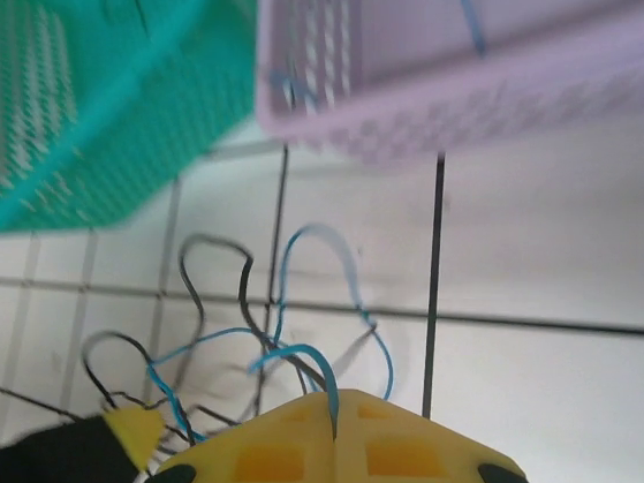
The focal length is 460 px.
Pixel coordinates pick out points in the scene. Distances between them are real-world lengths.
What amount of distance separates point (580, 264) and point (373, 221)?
99mm

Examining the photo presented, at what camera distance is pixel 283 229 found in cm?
27.4

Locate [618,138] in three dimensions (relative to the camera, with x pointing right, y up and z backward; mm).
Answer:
(123, 42, -187)

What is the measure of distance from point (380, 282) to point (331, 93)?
3.86 inches

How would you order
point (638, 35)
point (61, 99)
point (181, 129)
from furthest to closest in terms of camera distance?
point (61, 99) > point (181, 129) > point (638, 35)

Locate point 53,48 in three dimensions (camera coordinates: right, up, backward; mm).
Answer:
(-254, 182, -432)

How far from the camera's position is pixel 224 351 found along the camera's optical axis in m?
0.281

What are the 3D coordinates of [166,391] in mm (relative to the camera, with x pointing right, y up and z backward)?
(-104, -100, -301)

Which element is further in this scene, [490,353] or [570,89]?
[490,353]

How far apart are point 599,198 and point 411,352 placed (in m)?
0.105

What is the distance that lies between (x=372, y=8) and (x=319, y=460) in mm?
262

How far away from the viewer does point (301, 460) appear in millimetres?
66

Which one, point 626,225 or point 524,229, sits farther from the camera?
point 524,229

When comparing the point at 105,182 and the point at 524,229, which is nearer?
the point at 524,229

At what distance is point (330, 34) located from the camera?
235mm

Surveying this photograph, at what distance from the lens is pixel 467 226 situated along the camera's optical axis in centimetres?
21.4

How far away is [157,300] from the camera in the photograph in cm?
32.4

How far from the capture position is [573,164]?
19.4cm

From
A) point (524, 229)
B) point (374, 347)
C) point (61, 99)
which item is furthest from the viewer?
point (61, 99)

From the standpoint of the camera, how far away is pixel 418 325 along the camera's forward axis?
217 millimetres

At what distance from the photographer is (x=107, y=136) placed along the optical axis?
0.237 meters

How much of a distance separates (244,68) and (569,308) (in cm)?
20.3

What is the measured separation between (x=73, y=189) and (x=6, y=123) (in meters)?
0.145
